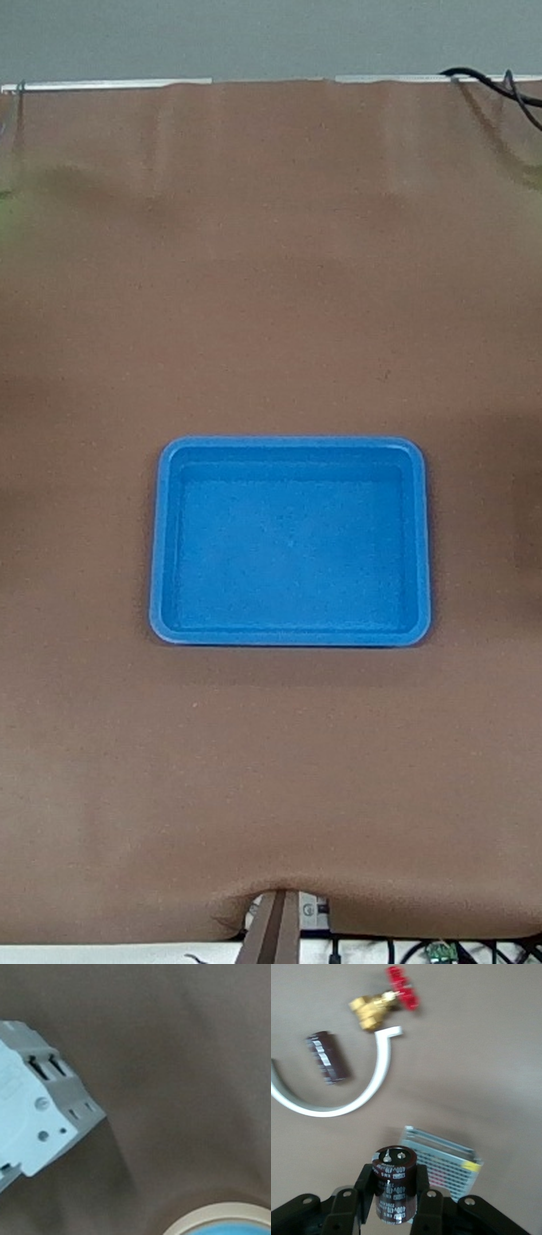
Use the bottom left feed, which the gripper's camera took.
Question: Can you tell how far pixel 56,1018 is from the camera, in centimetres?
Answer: 19.3 centimetres

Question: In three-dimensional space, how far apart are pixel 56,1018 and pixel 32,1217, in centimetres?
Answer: 7.2 centimetres

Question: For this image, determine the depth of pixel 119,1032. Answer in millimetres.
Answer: 190 millimetres

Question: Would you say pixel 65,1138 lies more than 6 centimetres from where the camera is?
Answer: yes

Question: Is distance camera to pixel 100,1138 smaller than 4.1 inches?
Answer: no

